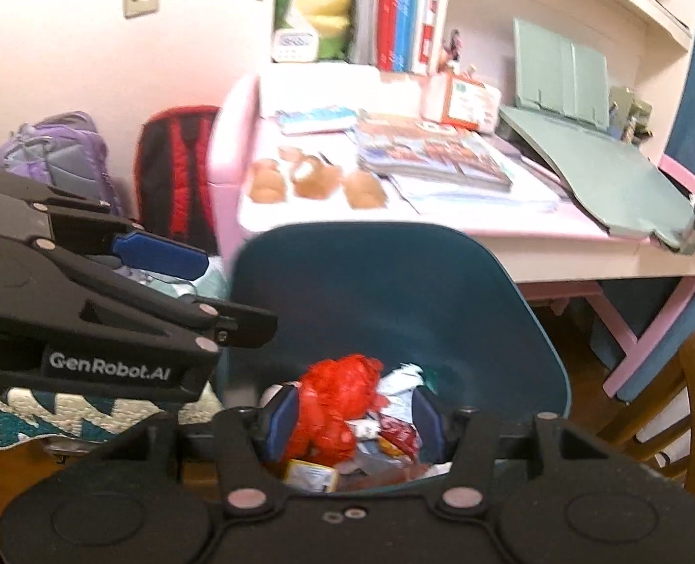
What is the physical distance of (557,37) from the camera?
602 millimetres

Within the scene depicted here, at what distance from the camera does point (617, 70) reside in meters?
0.73

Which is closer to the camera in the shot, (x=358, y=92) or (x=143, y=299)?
(x=143, y=299)

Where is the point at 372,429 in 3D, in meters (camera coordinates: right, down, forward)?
(0.026, 0.155, 0.362)

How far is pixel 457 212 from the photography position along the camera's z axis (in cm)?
35.4

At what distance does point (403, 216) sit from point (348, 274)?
0.248 feet

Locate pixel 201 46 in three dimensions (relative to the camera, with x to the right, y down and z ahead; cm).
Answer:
(-31.9, -51.8, 62.9)

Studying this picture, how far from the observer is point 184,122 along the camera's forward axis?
68.2cm

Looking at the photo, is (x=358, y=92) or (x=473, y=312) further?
(x=358, y=92)

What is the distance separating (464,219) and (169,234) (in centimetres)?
67.1

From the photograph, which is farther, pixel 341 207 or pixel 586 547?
pixel 341 207

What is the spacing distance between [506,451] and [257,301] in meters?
0.26

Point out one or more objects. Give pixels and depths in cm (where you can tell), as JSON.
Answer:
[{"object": "yellow carton", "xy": [309, 475], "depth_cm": 28.1}, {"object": "patterned rug", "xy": [44, 416]}, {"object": "red bag", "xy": [339, 401], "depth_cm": 35.0}]

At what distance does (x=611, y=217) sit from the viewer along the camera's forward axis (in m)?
0.39

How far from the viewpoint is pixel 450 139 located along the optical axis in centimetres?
48.8

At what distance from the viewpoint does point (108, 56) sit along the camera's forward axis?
0.58 m

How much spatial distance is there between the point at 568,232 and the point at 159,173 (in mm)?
785

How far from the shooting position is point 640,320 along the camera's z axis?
923 millimetres
